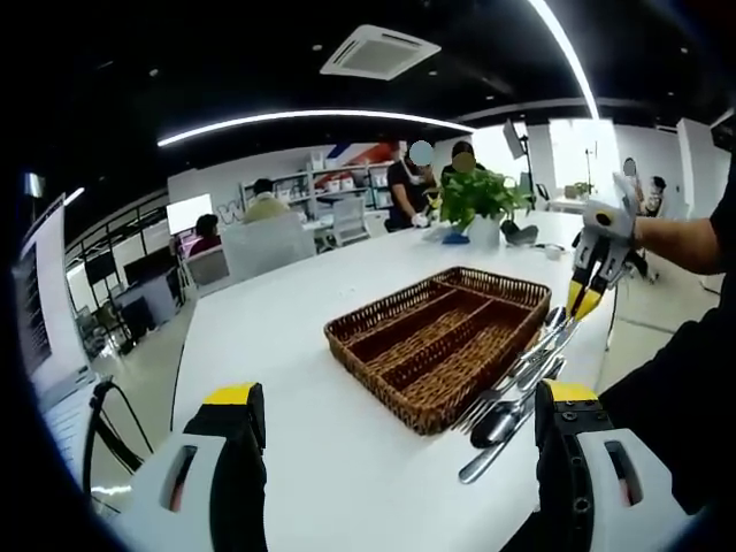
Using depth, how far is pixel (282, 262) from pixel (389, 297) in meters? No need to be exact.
0.90 meters
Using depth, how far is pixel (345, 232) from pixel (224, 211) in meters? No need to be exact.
2.52 meters
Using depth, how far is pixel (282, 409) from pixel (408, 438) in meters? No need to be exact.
0.17 meters
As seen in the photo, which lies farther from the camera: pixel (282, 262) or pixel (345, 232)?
pixel (345, 232)
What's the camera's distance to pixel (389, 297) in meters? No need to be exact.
0.46 meters
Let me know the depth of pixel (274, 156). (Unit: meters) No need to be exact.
3.63 meters
